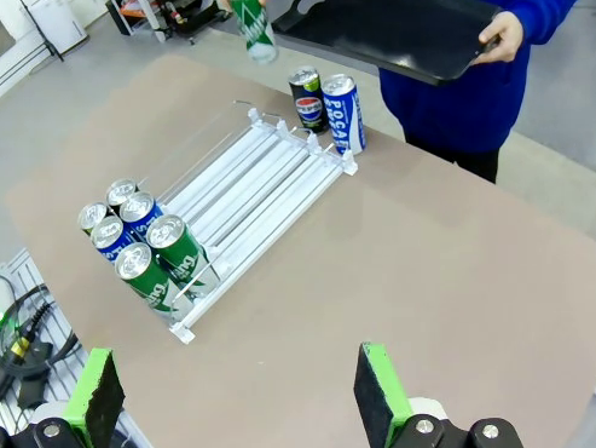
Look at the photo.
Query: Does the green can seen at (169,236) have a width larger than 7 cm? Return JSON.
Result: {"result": false}
